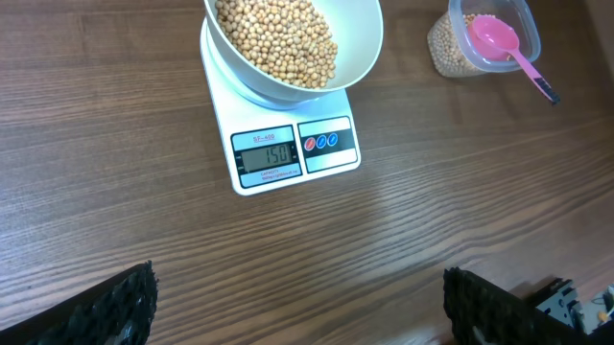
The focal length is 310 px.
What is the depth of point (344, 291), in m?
0.344
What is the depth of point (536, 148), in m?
0.529
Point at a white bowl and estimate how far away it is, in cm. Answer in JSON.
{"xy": [352, 15], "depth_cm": 32.0}
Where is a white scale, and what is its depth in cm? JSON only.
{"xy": [289, 142], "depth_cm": 32.7}
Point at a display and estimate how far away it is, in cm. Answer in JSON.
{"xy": [267, 157], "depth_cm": 31.6}
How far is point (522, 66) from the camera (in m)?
0.414
